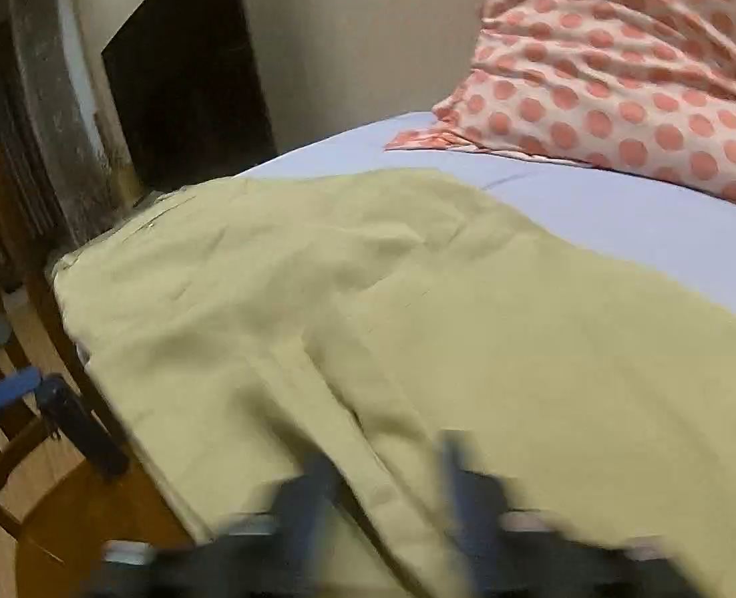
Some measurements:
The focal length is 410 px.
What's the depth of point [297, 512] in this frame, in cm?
8.0 cm, roughly.

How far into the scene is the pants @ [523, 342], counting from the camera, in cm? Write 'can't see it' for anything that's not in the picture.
About 16.4 cm from the camera.

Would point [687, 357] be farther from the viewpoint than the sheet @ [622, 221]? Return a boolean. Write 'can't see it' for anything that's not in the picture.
false

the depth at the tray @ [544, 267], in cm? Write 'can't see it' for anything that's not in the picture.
can't see it

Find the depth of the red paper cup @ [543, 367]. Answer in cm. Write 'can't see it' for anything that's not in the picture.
can't see it

